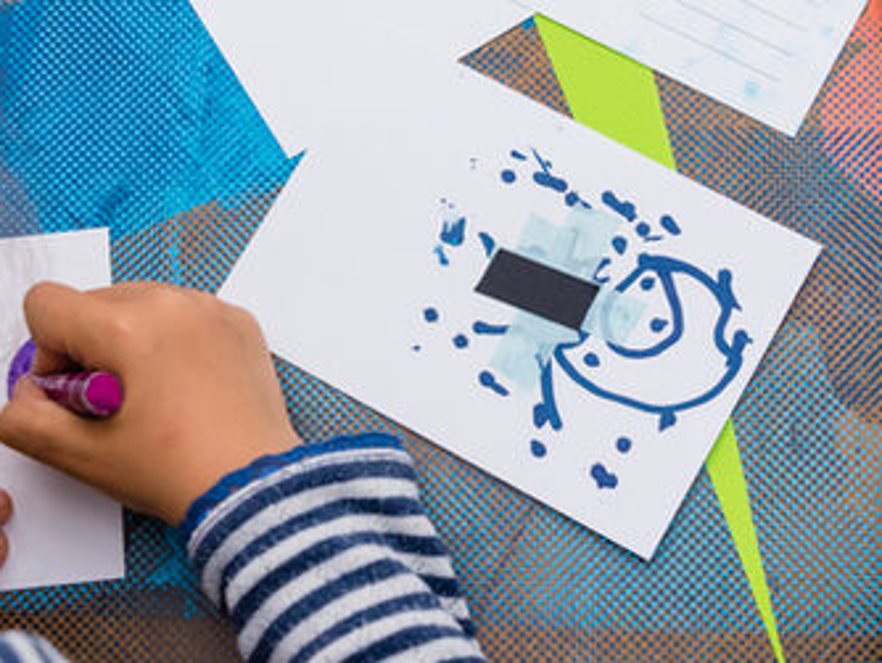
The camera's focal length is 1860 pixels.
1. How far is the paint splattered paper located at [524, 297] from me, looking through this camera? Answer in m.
0.574 meters, roughly.
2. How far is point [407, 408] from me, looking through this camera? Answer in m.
0.567 meters, roughly.
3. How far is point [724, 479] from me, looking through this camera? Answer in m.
0.559 meters, roughly.
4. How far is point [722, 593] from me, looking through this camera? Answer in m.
0.548 meters, roughly.
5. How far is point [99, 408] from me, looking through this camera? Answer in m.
0.544 meters, roughly.
